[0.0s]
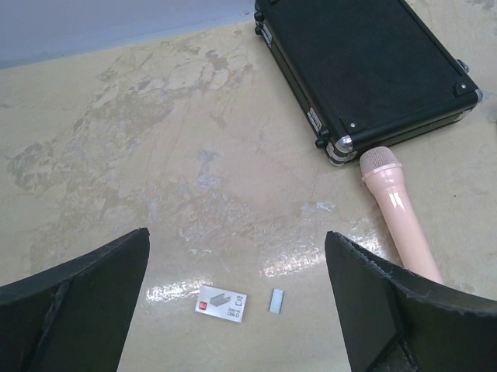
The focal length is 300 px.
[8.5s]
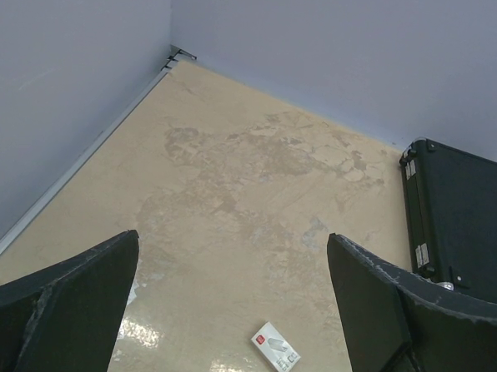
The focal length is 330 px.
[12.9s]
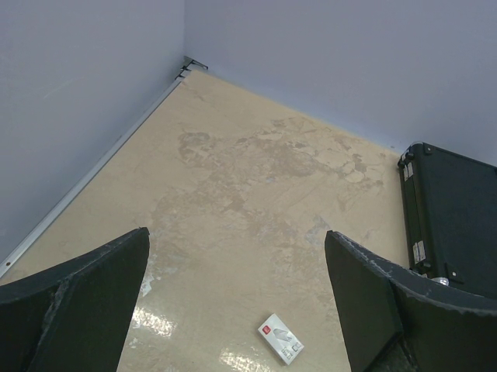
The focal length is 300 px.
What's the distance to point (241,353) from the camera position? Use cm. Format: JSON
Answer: {"value_cm": 36.3}
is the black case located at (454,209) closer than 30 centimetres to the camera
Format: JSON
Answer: {"value": false}
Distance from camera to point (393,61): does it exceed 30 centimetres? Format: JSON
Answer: {"value": true}
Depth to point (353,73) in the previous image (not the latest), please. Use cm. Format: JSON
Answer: {"value_cm": 59.2}
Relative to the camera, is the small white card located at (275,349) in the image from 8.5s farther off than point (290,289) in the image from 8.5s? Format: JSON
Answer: {"value": false}
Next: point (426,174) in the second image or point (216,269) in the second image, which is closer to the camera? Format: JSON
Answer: {"value": "point (216,269) in the second image"}
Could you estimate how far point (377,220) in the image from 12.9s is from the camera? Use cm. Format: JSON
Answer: {"value_cm": 52.5}
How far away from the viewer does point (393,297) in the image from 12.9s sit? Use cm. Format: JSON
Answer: {"value_cm": 8.0}
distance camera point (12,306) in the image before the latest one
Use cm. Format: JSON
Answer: {"value_cm": 6.9}
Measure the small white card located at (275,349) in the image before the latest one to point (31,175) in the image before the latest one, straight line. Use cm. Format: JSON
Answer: {"value_cm": 38.0}
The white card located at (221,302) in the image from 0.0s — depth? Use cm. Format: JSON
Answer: {"value_cm": 33.7}
